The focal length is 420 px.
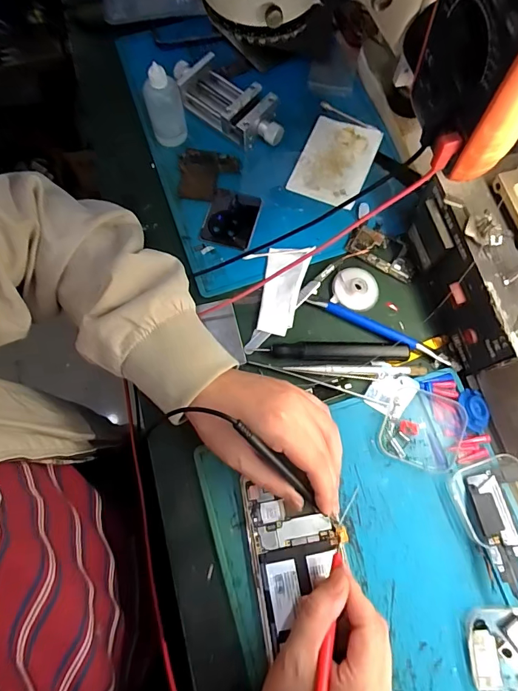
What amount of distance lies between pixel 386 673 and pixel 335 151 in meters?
0.453

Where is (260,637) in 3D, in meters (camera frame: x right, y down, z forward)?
(0.001, 0.225, 0.320)

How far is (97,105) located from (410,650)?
3.387ft

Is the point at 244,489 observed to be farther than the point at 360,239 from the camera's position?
No

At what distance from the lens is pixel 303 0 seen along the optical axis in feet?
0.923

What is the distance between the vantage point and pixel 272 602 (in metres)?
0.323

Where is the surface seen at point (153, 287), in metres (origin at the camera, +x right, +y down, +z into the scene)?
(-0.085, -0.047, 0.339)

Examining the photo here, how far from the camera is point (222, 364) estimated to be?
334mm

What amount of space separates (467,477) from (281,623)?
0.190m

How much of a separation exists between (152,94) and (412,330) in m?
0.335

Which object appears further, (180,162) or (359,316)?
(180,162)

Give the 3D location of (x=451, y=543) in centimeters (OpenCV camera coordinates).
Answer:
(15.8, 16.3, 34.1)

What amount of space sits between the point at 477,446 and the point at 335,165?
30.9 cm

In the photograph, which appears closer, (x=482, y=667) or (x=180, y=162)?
(x=482, y=667)

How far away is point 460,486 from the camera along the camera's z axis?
0.349 meters

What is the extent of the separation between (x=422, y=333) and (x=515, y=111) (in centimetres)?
21.1

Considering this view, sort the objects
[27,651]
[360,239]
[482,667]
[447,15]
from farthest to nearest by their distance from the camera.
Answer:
[360,239] → [482,667] → [27,651] → [447,15]

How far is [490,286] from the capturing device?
31.5 cm

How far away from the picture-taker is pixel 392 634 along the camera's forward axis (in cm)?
32.4

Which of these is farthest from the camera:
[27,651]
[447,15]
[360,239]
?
[360,239]

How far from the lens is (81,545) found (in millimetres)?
336

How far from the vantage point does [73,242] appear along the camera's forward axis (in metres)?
0.348

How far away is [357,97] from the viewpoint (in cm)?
46.5
